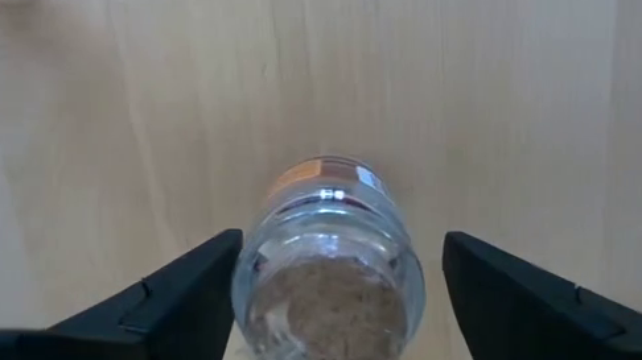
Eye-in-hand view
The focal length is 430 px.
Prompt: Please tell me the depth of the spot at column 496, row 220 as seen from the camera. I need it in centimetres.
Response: 13.5

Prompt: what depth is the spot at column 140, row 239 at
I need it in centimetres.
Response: 13.8

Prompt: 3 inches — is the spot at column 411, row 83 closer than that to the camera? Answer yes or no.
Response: no

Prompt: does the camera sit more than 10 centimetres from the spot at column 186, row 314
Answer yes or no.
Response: no

